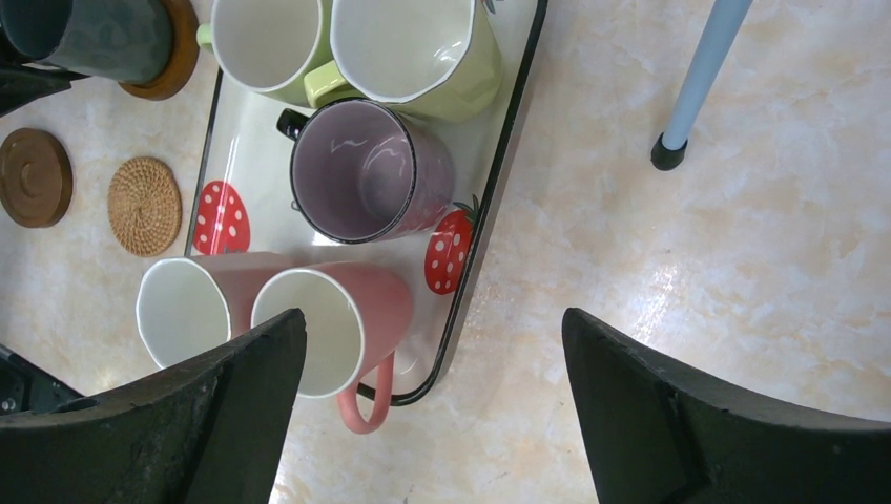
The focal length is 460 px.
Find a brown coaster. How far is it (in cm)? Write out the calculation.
Pixel: (143, 191)
Opposite edges: (144, 158), (144, 256)
Size in the image = 256 − 158 = 98 px
Physical size ≈ 9.9 cm
Depth = focal length × physical size / size in the image = 460 × 9.9 / 98 = 46.5 cm
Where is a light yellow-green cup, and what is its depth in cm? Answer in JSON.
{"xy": [416, 51], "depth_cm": 32.3}
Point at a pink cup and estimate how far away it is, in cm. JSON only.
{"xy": [351, 296], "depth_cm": 26.7}
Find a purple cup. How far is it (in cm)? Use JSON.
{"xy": [372, 170], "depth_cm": 35.7}
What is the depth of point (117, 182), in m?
0.461
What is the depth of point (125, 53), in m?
0.378
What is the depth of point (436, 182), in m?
0.303
